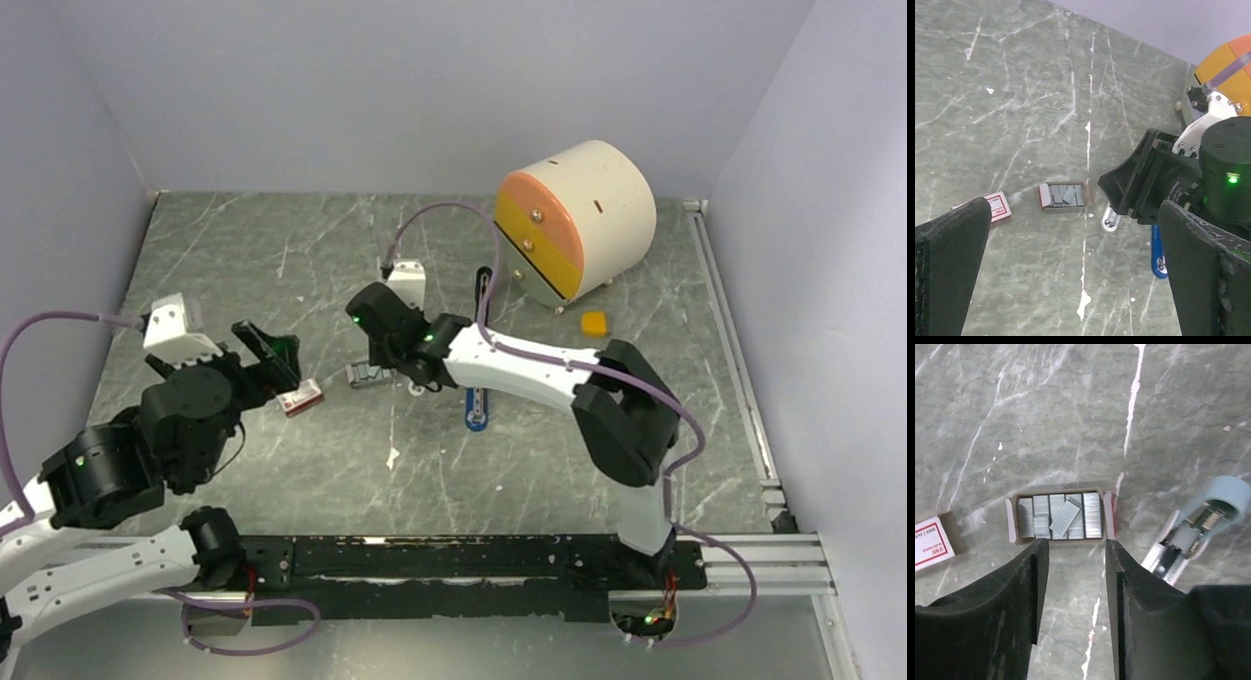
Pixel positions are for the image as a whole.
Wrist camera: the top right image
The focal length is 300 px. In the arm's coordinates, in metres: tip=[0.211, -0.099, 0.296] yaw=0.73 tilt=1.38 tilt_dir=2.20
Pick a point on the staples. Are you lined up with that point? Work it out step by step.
Staples: at (1064, 195)
Going straight down, the gripper lands at: (980, 274)
Error right in the picture ≈ 0.106 m
Error up in the picture ≈ 0.123 m
Picture right, in the arm's axes = (cos(yaw), sin(yaw)) = (cos(0.73), sin(0.73)) = (0.745, 0.667)
Picture up, in the arm's axes = (-sin(yaw), cos(yaw)) = (-0.667, 0.745)
Move = error right × picture right + error up × picture up = 0.106 × (0.745, 0.667) + 0.123 × (-0.667, 0.745) = (-0.003, 0.162) m
Target = tip + move = (0.211, -0.099) + (-0.003, 0.162) = (0.208, 0.063) m
Distance to move = √((-0.003)² + 0.162²) = 0.162 m
Lined up (within 0.02 m)? 0.162 ≥ 0.02, so no
